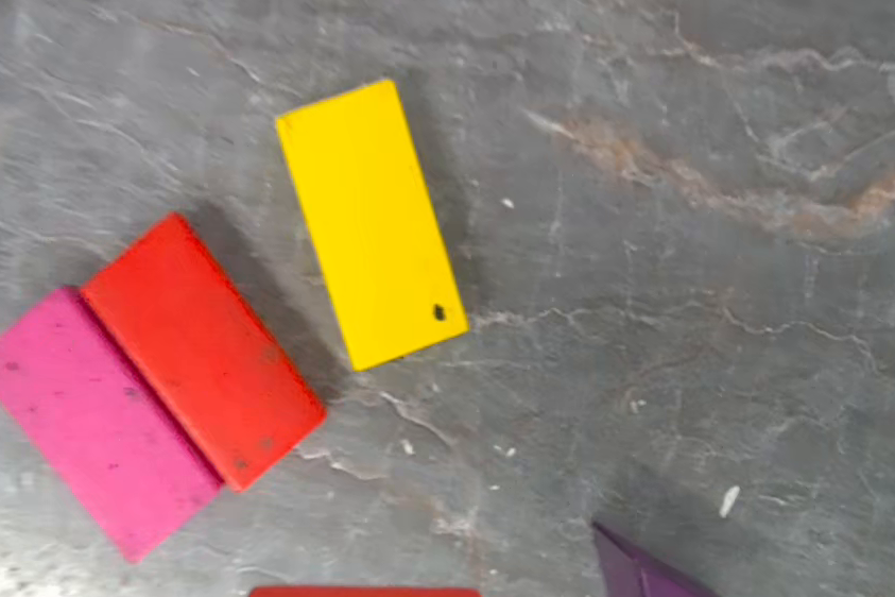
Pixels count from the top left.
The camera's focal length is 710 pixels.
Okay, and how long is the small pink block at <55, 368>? approx. 6.0 centimetres
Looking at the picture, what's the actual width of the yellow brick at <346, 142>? approx. 3.0 centimetres
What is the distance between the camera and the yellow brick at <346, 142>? approx. 17.1 centimetres
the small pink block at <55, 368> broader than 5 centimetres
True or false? false
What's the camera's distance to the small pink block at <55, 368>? approx. 17.1 centimetres
